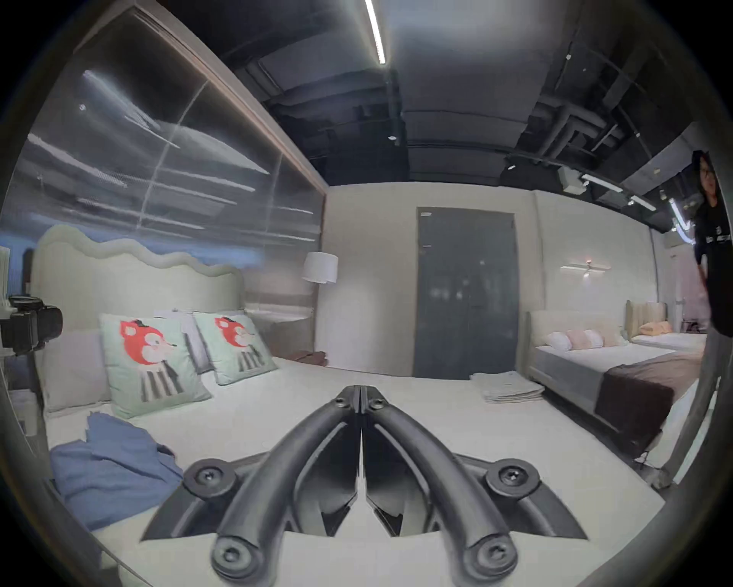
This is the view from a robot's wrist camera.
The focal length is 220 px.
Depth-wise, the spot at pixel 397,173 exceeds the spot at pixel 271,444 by 2.49 m.
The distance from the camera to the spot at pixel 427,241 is 2.81 m.
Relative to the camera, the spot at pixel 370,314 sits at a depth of 2.90 m.
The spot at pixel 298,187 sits 2.43 m from the camera.
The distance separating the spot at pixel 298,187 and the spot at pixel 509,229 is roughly 2.91 m.
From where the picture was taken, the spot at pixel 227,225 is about 1.41 m away.
